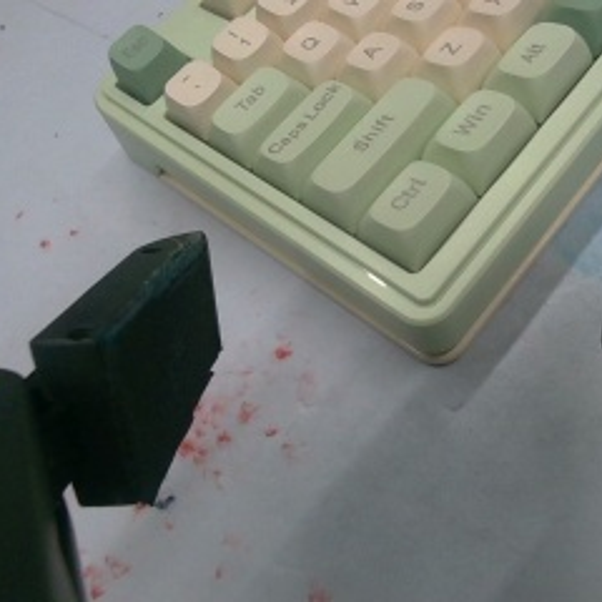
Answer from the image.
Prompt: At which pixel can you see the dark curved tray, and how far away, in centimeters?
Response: I can't spot any dark curved tray.

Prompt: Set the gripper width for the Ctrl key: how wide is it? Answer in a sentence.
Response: It's about 2.2 centimetres across.

